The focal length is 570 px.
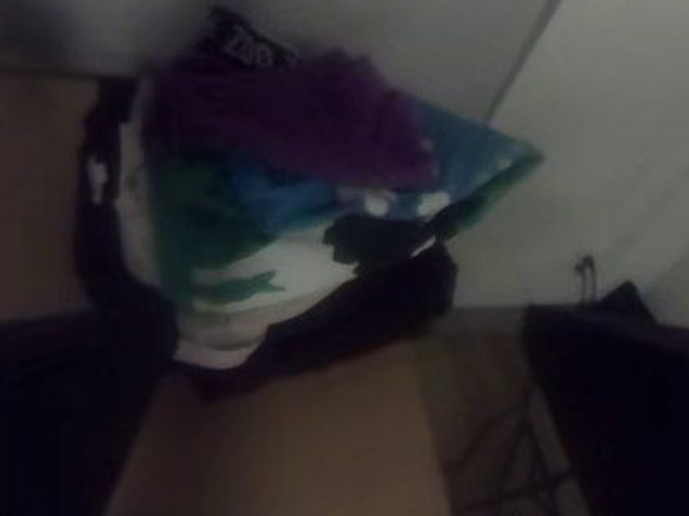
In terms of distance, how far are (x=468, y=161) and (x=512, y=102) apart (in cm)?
59.1

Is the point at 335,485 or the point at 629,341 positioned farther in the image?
the point at 335,485

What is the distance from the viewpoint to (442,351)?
1.621 metres

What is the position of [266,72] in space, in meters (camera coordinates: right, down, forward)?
(-0.060, -0.141, 0.413)

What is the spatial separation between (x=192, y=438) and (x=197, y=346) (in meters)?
0.093

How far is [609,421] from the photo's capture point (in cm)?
7.7

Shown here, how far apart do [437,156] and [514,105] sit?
0.602 meters

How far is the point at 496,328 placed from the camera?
1719mm

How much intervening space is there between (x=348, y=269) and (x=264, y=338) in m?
0.085

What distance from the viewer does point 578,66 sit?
2.891 feet

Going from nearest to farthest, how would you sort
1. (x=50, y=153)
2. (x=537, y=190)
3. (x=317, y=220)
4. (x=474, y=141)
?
(x=317, y=220) < (x=474, y=141) < (x=50, y=153) < (x=537, y=190)

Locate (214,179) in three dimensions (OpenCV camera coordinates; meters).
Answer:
(-0.086, -0.051, 0.362)

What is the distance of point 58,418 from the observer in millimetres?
66

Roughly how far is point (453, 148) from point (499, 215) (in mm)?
850

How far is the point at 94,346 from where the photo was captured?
75 mm

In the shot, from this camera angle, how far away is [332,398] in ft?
1.600

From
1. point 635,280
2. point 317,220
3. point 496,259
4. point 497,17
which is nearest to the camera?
point 317,220

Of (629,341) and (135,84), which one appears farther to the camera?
(135,84)

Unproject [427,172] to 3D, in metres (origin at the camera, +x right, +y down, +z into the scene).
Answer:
(0.059, -0.060, 0.396)

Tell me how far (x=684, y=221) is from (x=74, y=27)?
5.211 feet

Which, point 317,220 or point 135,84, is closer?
point 317,220

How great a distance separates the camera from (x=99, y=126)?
44.4cm

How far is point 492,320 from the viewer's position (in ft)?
5.541
